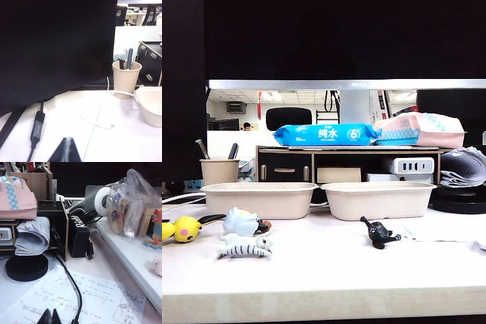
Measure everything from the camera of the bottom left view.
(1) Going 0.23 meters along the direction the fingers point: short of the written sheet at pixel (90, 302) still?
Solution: Nope.
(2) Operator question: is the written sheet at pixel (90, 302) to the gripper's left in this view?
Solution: Nope.
